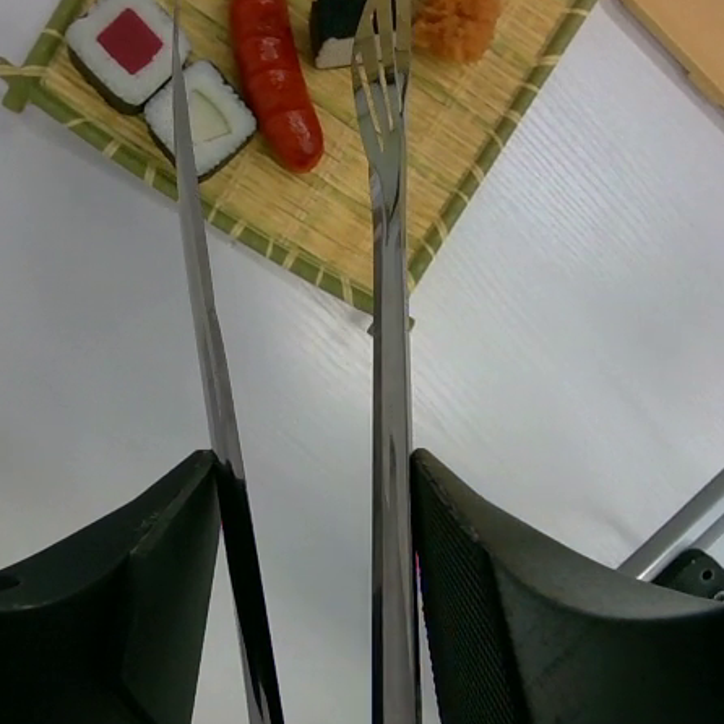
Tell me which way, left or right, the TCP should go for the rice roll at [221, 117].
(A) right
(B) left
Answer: B
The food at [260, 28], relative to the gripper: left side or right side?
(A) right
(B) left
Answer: B
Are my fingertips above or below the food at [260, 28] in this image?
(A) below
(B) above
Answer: A
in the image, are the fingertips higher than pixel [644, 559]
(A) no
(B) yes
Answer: B
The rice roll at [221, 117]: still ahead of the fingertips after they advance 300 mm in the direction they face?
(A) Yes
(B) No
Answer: B
